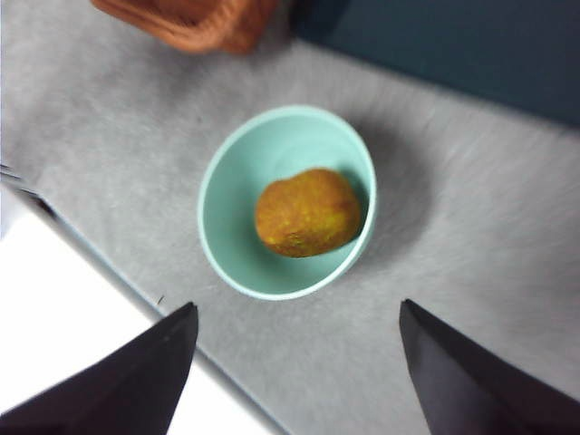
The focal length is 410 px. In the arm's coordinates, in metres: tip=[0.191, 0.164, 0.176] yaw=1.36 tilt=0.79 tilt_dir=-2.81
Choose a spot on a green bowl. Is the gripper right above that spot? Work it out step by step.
Green bowl: pixel (286, 140)
Going straight down, the gripper lands at: (409, 327)
Error right in the image: about -0.066 m
Error up in the image: about 0.122 m
Image right, in the arm's axes = (cos(yaw), sin(yaw)) = (cos(1.36), sin(1.36)) = (0.209, 0.978)
Image up, in the arm's axes = (-sin(yaw), cos(yaw)) = (-0.978, 0.209)
Move = error right * image right + error up * image up = -0.066 * (0.209, 0.978) + 0.122 * (-0.978, 0.209) = (-0.133, -0.039) m
New position = tip + move = (0.191, 0.164) + (-0.133, -0.039) = (0.058, 0.125) m
Length of the move = sqrt((-0.133)^2 + (-0.039)^2) = 0.139 m
Lined up (within 0.02 m)? 0.139 >= 0.02, so no
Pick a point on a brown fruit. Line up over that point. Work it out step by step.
Brown fruit: pixel (306, 212)
Going straight down, the gripper lands at: (409, 327)
Error right in the image: about -0.046 m
Error up in the image: about 0.066 m
Image right, in the arm's axes = (cos(yaw), sin(yaw)) = (cos(1.36), sin(1.36)) = (0.209, 0.978)
Image up, in the arm's axes = (-sin(yaw), cos(yaw)) = (-0.978, 0.209)
Move = error right * image right + error up * image up = -0.046 * (0.209, 0.978) + 0.066 * (-0.978, 0.209) = (-0.074, -0.031) m
New position = tip + move = (0.191, 0.164) + (-0.074, -0.031) = (0.117, 0.133) m
Length of the move = sqrt((-0.074)^2 + (-0.031)^2) = 0.080 m
Lined up before the move (within 0.02 m)? 0.080 >= 0.02, so no
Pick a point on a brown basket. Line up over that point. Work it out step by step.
Brown basket: pixel (204, 31)
Going straight down, the gripper lands at: (409, 327)
Error right in the image: about -0.117 m
Error up in the image: about 0.204 m
Image right, in the arm's axes = (cos(yaw), sin(yaw)) = (cos(1.36), sin(1.36)) = (0.209, 0.978)
Image up, in the arm's axes = (-sin(yaw), cos(yaw)) = (-0.978, 0.209)
Move = error right * image right + error up * image up = -0.117 * (0.209, 0.978) + 0.204 * (-0.978, 0.209) = (-0.224, -0.072) m
New position = tip + move = (0.191, 0.164) + (-0.224, -0.072) = (-0.033, 0.092) m
Length of the move = sqrt((-0.224)^2 + (-0.072)^2) = 0.235 m
Lined up before the move (within 0.02 m)? 0.235 >= 0.02, so no
